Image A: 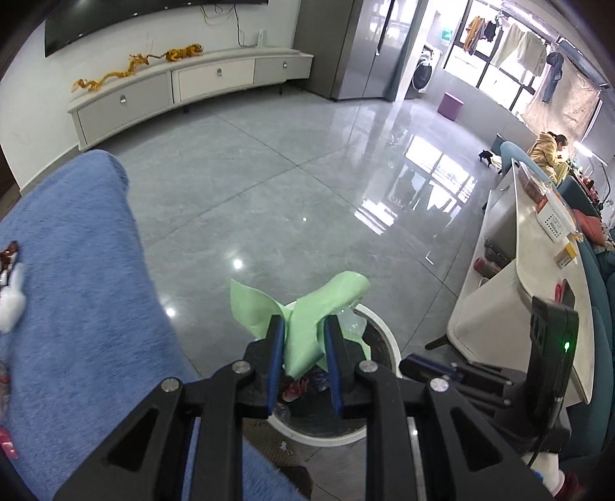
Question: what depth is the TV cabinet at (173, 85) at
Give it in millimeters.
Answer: 934 mm

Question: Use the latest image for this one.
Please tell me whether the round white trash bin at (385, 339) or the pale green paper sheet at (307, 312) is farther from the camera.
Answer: the round white trash bin

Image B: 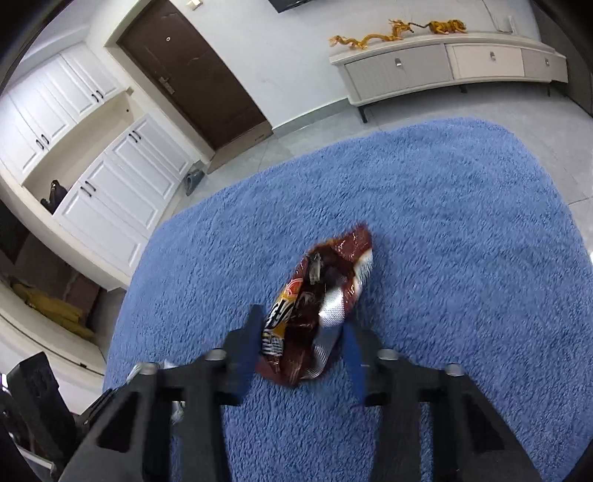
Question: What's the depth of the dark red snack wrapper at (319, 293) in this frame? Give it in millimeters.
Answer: 112 mm

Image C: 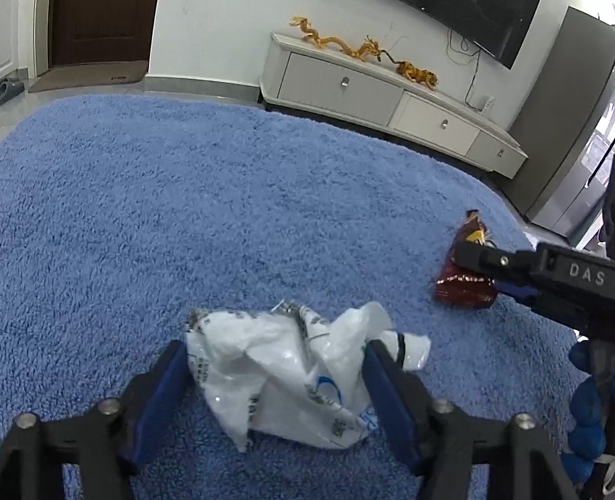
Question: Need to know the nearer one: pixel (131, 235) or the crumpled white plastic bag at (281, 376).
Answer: the crumpled white plastic bag at (281, 376)

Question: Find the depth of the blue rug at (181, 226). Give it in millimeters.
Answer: 144 mm

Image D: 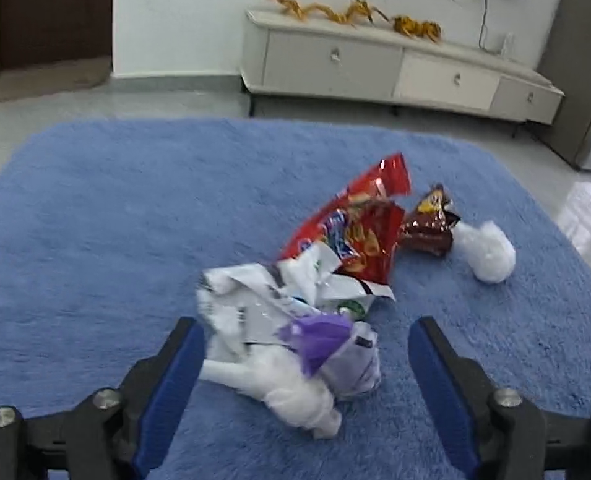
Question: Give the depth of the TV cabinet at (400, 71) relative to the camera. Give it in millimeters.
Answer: 1479 mm

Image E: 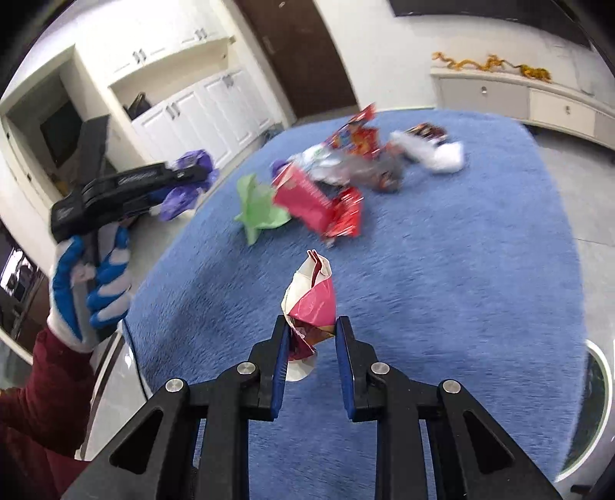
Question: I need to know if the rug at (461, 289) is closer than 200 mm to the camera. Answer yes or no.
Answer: yes

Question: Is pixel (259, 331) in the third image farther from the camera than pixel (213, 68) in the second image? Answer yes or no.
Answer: no

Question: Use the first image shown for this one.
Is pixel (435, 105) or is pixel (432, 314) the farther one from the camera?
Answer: pixel (435, 105)

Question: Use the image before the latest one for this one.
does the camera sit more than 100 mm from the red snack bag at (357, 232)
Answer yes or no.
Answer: yes

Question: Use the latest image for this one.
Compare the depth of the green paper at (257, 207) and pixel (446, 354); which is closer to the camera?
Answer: pixel (446, 354)

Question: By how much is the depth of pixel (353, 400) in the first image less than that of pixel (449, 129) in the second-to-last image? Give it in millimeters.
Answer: 1696 mm

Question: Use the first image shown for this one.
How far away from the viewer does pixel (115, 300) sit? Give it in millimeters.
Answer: 132 mm

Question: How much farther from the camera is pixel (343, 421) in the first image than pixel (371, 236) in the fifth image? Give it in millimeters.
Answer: 110 mm

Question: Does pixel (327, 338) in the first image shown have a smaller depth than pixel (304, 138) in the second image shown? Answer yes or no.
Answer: yes

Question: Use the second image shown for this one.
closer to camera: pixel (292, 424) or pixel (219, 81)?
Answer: pixel (292, 424)

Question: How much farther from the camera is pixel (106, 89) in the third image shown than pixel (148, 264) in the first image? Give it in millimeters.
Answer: 607 mm

